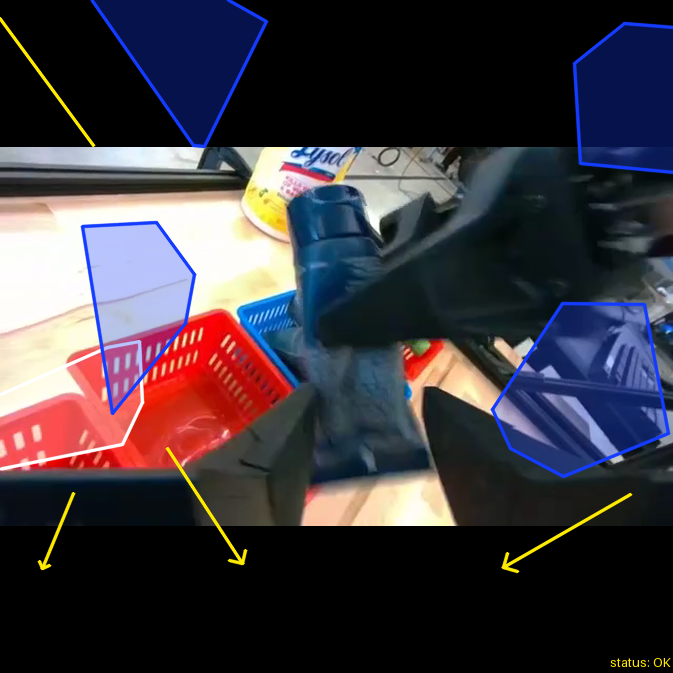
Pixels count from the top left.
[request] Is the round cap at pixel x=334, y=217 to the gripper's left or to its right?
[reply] To reach the round cap at pixel x=334, y=217, the hand has to go left.
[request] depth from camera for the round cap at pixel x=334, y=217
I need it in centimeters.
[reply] The image puts the round cap at pixel x=334, y=217 at a depth of 12.0 cm.
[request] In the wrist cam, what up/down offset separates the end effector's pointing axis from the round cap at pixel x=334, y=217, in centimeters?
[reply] The up/down offset of the round cap at pixel x=334, y=217 from the tool axis, in the gripper frame, is 5.5 cm up.
